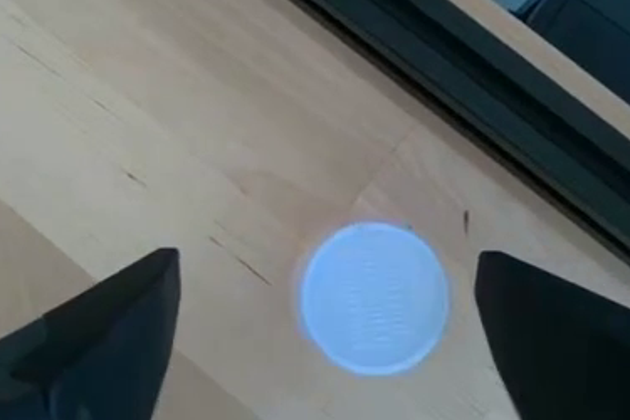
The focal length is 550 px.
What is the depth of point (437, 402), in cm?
15.2
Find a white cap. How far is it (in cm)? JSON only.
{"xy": [375, 283], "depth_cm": 9.6}
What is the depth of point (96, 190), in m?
0.160
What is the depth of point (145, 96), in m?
0.161
